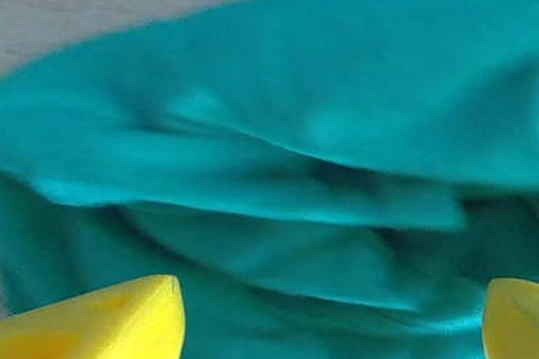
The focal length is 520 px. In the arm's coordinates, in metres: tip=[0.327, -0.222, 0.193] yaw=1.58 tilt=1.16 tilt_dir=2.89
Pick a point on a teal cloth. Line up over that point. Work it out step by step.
Teal cloth: pixel (342, 154)
Spot straight below the gripper: (221, 355)
Offset right in the image ≈ -0.003 m
Offset up in the image ≈ 0.028 m
Image right, in the arm's axes = (cos(yaw), sin(yaw)) = (cos(1.58), sin(1.58)) = (-0.009, 1.000)
Image up, in the arm's axes = (-sin(yaw), cos(yaw)) = (-1.000, -0.009)
Move = offset right · image right + offset up · image up = -0.003 · (-0.009, 1.000) + 0.028 · (-1.000, -0.009) = (-0.028, -0.003) m
Target = tip + move = (0.327, -0.222) + (-0.028, -0.003) = (0.299, -0.225) m
Distance to move = √((-0.028)² + (-0.003)²) = 0.028 m
Lined up before the move (within 0.02 m)? 0.028 ≥ 0.02, so no
